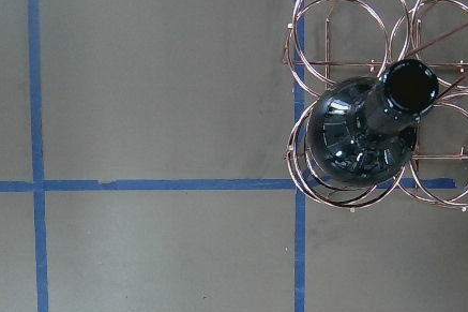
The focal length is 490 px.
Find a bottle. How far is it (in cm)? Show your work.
Position in the image: (362, 123)
Edges: (321, 96), (416, 137)
Size in the image = sqrt((416 - 321)^2 + (137 - 96)^2) = 103 px
Real size ≈ 6.5 cm
Distance = focal length * real size / size in the image = 490 * 6.5 / 103 = 30.9 cm
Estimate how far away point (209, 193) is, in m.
0.469
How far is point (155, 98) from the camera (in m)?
0.459
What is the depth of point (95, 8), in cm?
44.8
